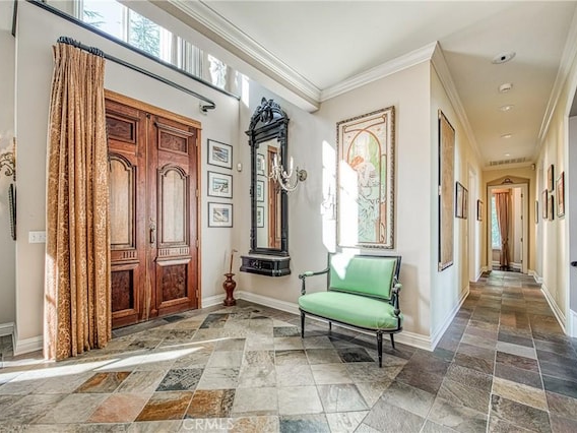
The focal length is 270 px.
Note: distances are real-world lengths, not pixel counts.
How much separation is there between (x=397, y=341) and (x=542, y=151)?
17.4 feet

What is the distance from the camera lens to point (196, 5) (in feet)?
7.07

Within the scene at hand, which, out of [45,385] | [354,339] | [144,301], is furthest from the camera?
[144,301]

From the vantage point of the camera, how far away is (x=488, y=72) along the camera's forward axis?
10.3 feet

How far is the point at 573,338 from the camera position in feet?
9.64

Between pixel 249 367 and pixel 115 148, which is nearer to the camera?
pixel 249 367

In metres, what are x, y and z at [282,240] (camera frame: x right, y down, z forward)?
(-0.08, 0.35, 3.97)

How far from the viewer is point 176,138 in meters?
3.90

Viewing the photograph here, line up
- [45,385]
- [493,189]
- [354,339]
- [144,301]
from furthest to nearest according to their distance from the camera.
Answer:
[493,189]
[144,301]
[354,339]
[45,385]

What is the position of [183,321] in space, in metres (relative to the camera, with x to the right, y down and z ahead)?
(-1.34, 1.34, 3.52)

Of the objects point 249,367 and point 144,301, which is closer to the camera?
point 249,367

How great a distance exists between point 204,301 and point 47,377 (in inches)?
81.2

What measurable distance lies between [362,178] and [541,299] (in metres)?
4.13

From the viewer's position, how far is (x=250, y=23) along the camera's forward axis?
244cm

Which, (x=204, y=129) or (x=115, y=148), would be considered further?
(x=204, y=129)

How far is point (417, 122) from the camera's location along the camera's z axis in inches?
111

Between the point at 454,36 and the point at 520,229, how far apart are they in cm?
863

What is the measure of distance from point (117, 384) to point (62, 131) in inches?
91.7

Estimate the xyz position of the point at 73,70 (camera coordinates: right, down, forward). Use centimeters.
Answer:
(-214, -145, 275)

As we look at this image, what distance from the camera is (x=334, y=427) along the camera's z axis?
165 cm

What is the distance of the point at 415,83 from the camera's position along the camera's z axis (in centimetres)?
283

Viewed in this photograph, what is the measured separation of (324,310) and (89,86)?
10.8 ft

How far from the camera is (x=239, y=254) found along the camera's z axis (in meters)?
4.64
